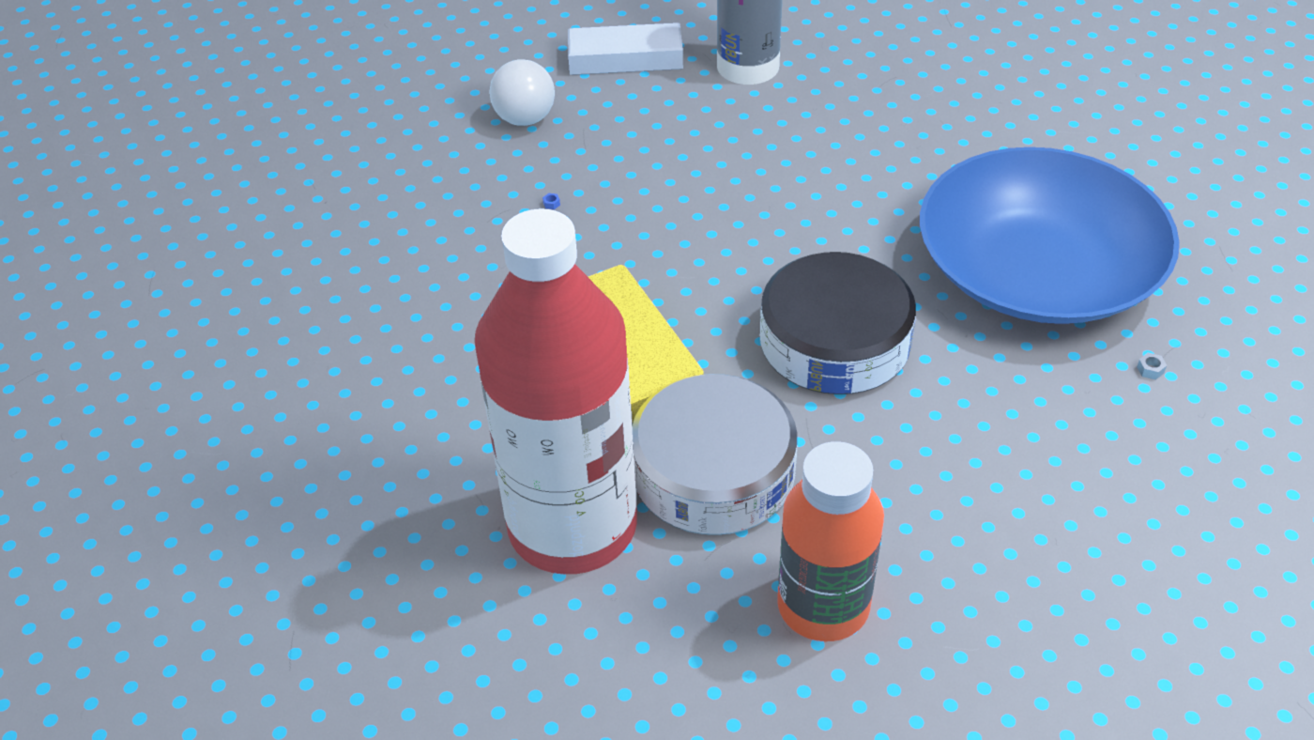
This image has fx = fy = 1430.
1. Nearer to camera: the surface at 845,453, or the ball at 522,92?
the surface at 845,453
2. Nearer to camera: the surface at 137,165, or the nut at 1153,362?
the nut at 1153,362
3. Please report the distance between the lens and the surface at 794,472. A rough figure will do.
73 centimeters
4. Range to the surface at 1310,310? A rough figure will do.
82 centimeters
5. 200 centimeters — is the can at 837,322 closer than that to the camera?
yes
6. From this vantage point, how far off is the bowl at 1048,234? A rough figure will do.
86 centimeters
